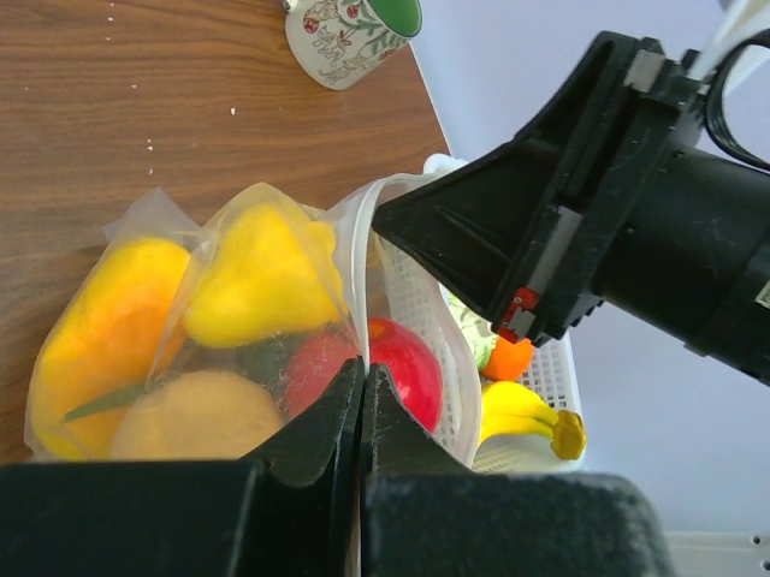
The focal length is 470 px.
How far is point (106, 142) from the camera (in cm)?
34.4
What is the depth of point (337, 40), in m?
0.471
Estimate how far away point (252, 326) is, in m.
0.217
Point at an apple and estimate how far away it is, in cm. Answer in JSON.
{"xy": [397, 348], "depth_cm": 21.4}
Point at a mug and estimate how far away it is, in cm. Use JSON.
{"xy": [341, 39], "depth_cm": 46.8}
